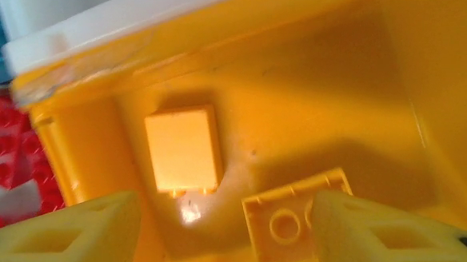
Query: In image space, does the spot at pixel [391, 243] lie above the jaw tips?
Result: no
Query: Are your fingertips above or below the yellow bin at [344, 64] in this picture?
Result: below
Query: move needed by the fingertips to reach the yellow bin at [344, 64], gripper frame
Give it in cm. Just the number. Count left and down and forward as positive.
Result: -6, -2, +7
